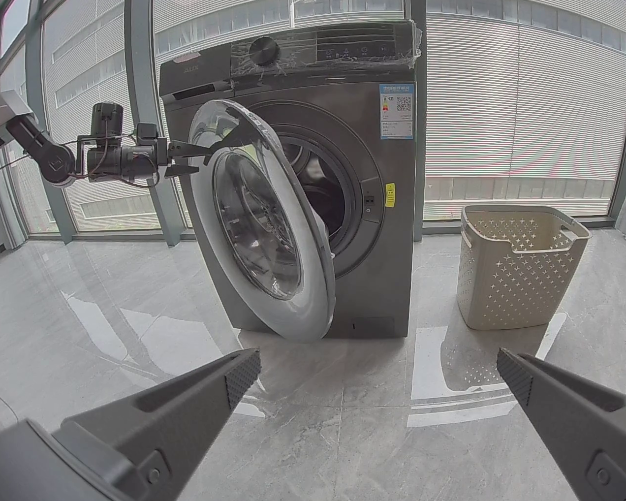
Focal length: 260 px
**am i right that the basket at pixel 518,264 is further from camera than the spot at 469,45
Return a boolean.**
false

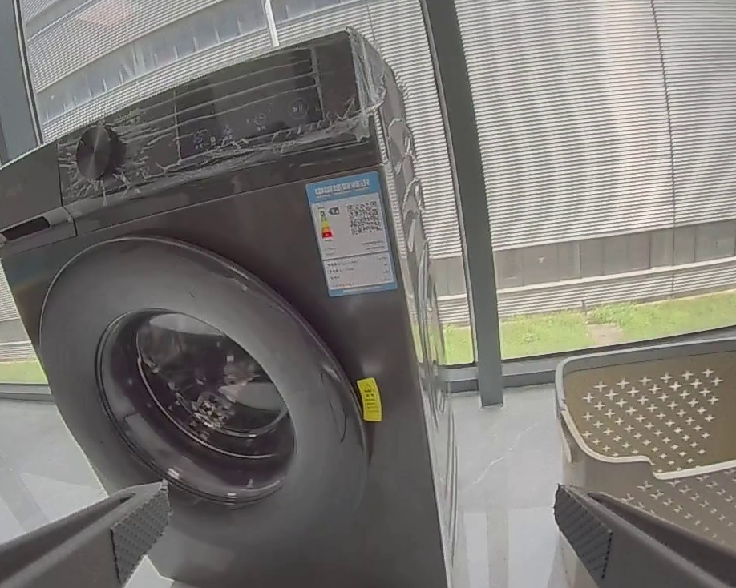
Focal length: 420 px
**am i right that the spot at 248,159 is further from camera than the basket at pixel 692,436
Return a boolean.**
false

